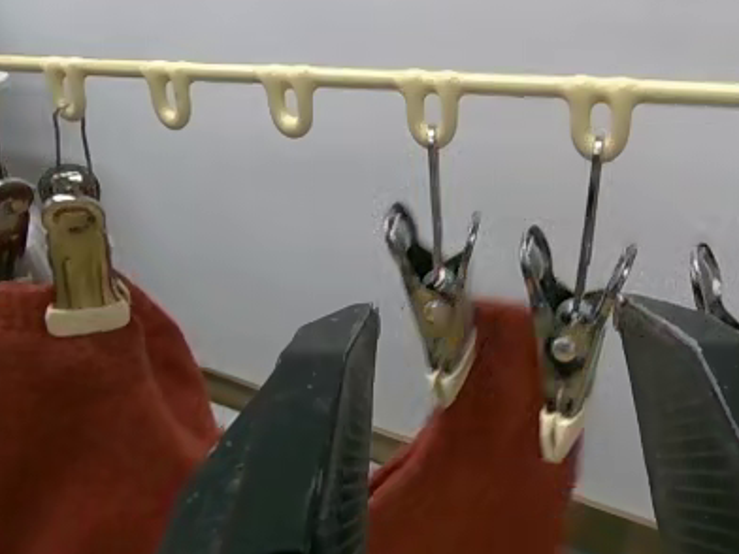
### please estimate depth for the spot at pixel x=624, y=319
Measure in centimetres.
That's 10.5cm.

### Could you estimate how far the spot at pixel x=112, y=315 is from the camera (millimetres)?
237mm from the camera.

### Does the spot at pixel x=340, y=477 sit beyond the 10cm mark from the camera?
no

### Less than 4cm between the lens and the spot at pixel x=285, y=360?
no

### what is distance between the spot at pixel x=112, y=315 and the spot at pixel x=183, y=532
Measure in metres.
About 0.183m apart.

